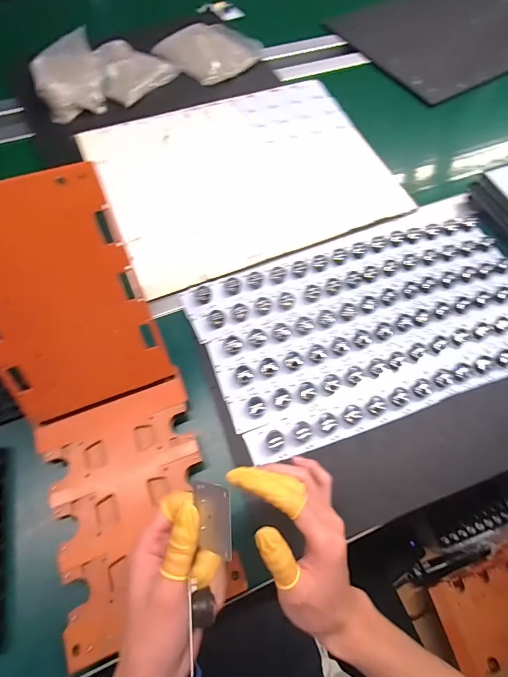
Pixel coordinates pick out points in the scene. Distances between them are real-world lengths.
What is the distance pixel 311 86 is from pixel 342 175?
232 millimetres

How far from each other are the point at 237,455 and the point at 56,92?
69.5 centimetres

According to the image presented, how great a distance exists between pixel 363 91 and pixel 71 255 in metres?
0.716

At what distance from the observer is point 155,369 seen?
1.392 ft

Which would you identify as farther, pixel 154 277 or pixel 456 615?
pixel 456 615

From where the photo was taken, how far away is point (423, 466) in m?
0.434

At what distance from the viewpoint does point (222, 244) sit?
580 mm

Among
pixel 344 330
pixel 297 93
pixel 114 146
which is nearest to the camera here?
pixel 344 330

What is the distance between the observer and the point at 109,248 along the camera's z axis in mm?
359

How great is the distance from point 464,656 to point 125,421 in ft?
2.789

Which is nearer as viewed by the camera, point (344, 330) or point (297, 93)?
point (344, 330)

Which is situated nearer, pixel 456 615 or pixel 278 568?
pixel 278 568

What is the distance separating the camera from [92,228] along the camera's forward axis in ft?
1.132

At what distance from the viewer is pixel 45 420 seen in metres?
0.406

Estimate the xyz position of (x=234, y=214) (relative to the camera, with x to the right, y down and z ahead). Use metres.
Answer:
(-0.033, -0.203, 0.599)

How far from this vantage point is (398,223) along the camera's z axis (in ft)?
1.911

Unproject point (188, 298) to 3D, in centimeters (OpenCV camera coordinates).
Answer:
(-9.3, -5.6, 51.8)

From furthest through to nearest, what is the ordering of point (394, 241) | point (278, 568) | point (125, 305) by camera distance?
point (394, 241) → point (125, 305) → point (278, 568)

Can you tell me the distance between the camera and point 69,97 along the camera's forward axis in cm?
65.5

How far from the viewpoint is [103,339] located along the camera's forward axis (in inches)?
15.65

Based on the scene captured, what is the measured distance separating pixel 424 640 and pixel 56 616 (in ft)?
2.586

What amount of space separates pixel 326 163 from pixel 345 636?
0.654m

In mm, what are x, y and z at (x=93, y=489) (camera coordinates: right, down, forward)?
(-170, 159, 387)
